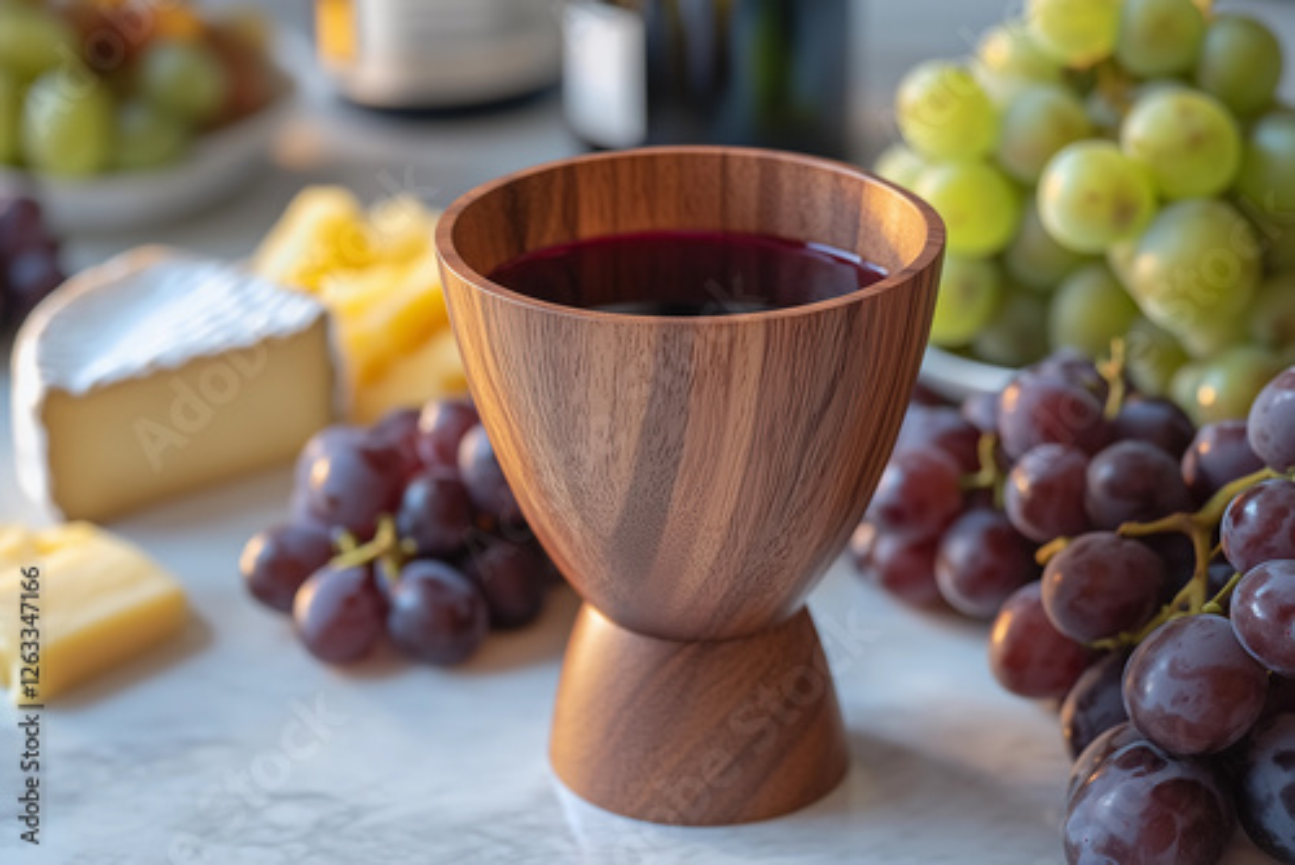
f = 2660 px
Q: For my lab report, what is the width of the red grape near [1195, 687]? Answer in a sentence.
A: To grasp the red grape near [1195, 687], the gripper must open about 2.2cm.
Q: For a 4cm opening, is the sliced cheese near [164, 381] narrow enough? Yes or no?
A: No.
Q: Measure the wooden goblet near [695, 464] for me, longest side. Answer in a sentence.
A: Measured end to end, the wooden goblet near [695, 464] is approximately 10.8cm.
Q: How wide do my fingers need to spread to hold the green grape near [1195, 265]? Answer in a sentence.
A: The green grape near [1195, 265] measures 2.4cm across.
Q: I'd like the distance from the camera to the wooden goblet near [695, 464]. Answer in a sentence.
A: Measured from the camera, the wooden goblet near [695, 464] is 41.3cm away.
